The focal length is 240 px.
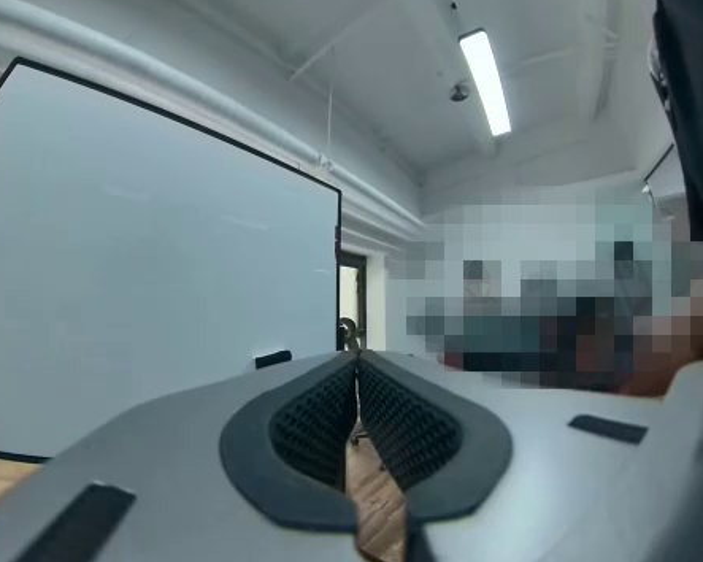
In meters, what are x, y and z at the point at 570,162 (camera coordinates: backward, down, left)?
(-2.234, -1.464, -2.934)

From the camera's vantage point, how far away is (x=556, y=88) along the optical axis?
1.692 meters

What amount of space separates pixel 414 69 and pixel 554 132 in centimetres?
232.4

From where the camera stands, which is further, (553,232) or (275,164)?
(553,232)

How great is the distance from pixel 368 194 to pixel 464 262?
2067mm

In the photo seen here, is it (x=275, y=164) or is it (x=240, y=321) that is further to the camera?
(x=275, y=164)

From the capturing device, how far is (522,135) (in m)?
2.606

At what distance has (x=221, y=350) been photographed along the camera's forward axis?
0.641 m

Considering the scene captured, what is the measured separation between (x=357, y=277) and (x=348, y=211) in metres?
1.055

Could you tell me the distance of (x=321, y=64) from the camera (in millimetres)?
1698

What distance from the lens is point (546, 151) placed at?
2424 mm

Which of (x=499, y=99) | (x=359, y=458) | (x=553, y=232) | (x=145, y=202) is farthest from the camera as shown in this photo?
(x=553, y=232)

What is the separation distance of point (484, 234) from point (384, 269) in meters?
1.523

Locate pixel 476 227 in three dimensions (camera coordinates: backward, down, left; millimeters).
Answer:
(-3073, -714, -1775)

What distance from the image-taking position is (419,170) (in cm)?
358.2

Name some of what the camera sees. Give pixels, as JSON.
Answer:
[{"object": "small dark eraser", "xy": [270, 359]}]

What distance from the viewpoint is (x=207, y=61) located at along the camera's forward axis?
3.551 ft

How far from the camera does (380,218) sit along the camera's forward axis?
2.318 metres
